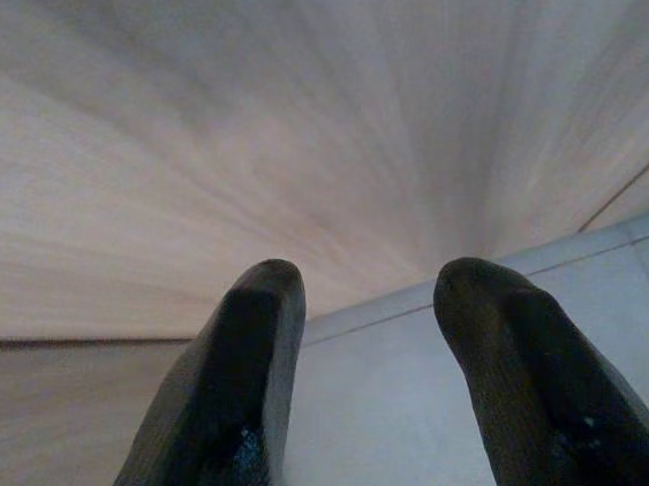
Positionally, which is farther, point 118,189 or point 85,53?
point 118,189

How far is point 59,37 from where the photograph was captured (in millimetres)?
87

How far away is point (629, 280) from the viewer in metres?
0.627

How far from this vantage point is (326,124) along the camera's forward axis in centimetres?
14.4

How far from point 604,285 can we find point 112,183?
675mm

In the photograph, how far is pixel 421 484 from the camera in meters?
0.689

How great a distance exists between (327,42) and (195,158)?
0.057 m

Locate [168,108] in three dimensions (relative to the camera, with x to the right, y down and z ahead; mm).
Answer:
(-38, -33, 116)

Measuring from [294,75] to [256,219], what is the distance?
0.106 meters

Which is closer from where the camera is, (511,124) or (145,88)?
(145,88)

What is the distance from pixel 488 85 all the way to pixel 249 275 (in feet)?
0.346

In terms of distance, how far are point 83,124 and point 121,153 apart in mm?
17

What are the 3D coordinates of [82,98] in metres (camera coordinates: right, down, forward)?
(-0.053, -0.032, 0.104)

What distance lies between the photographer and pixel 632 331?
621 mm

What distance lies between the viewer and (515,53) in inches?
5.22

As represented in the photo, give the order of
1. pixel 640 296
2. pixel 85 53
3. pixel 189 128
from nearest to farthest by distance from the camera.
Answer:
pixel 85 53 < pixel 189 128 < pixel 640 296

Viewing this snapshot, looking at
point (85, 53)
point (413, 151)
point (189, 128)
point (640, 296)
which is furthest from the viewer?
point (640, 296)

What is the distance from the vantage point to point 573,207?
46.2 cm

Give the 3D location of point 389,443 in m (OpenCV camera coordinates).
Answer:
(0.098, 0.306, 0.709)

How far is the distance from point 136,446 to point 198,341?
1.6 centimetres

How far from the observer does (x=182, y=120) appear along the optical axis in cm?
12.2

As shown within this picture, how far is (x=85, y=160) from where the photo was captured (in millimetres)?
129

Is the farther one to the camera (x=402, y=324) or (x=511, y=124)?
(x=402, y=324)
